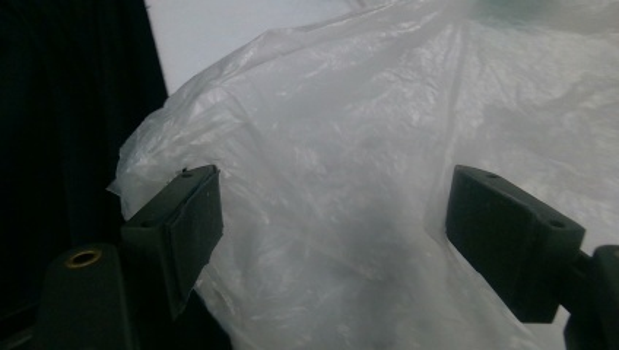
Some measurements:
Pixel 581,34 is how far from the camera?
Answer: 18.1cm
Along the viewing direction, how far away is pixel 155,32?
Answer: 16.3cm
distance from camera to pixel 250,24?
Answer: 16.6cm
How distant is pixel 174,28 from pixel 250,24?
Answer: 3.9cm
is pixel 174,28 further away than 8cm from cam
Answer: yes
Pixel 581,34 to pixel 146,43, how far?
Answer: 24.2cm
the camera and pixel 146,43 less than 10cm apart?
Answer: no
